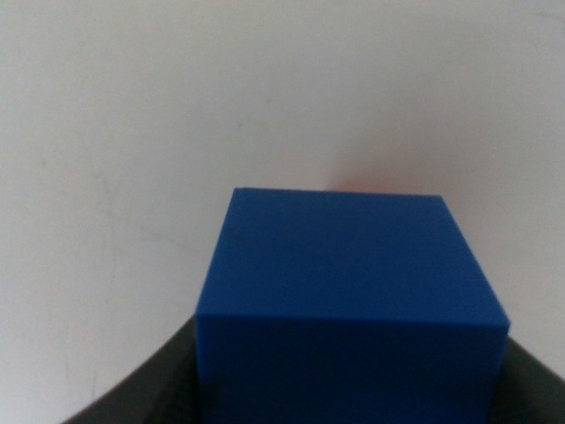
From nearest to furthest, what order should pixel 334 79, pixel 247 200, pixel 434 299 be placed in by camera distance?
pixel 434 299 < pixel 247 200 < pixel 334 79

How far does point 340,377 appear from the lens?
89mm

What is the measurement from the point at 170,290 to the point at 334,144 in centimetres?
9.5

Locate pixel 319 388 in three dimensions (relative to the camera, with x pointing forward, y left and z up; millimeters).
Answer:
(91, -6, -30)

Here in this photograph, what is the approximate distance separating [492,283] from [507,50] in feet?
0.320

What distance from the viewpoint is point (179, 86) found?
0.729ft

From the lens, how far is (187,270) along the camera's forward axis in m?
0.232

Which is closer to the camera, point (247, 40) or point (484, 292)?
point (484, 292)

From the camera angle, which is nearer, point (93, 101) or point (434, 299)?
point (434, 299)

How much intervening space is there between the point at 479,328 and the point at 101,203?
183mm

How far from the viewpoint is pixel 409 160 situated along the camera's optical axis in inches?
8.68

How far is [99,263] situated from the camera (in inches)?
9.28

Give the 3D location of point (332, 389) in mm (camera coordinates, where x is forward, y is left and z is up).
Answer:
(91, -9, -30)

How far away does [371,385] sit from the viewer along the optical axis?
0.295 feet

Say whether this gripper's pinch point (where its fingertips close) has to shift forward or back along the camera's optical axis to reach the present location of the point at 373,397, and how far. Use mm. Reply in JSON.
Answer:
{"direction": "back", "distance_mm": 27}

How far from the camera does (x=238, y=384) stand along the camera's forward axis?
0.091 meters

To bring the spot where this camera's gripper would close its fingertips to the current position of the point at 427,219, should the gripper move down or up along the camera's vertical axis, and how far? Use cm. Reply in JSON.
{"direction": "up", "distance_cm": 3.0}

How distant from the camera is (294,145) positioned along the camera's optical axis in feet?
0.729

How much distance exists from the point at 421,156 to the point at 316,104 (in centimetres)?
4.9

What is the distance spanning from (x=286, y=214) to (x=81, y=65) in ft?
0.508

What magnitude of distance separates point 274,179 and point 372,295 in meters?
0.140

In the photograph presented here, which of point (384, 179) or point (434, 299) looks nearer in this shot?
point (434, 299)

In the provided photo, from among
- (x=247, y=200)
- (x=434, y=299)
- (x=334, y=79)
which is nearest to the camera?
(x=434, y=299)

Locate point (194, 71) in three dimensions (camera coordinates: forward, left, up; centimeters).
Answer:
(22.1, 3.6, 5.8)

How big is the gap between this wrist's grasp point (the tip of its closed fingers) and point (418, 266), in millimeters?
31

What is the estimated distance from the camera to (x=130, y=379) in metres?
0.088

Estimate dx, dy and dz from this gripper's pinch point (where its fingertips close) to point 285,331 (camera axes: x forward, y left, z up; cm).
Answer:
(-3.5, 1.1, 1.3)
